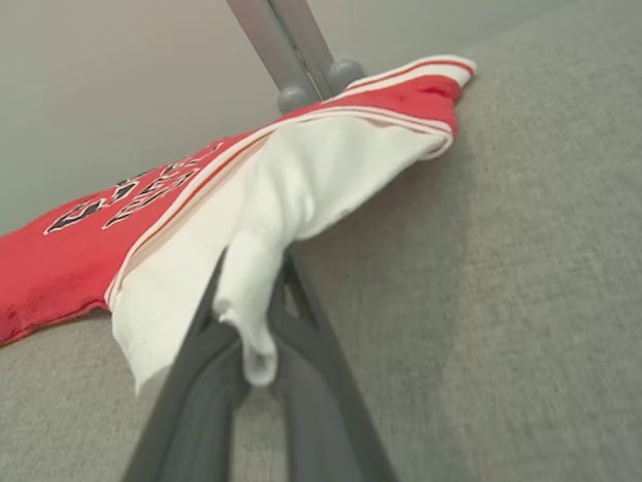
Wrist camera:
Farther one, the spot at pixel <637, 435> or the spot at pixel <365, 51>?
Answer:
the spot at pixel <365, 51>
Which is closer: the spot at pixel <612, 183>, the spot at pixel <629, 62>?
Answer:
the spot at pixel <612, 183>
Could you estimate how far the spot at pixel <542, 70> is from the camera?
Answer:
~22.7 centimetres
The spot at pixel <238, 24> — depth?
Answer:
~54.2 centimetres
Find the depth of the spot at pixel <250, 0>.
Answer:
~52.4 centimetres
Between the spot at pixel <238, 24> and the spot at pixel <250, 0>, how far is it?
Answer:
~2.9 centimetres
Find the distance between the spot at pixel <542, 70> and the spot at pixel <612, 183>.
Answer:
~7.8 centimetres
If you measured straight from the spot at pixel <629, 62> to the spot at pixel <637, 435> with a ruler, what would you get?
Answer:
~14.7 centimetres
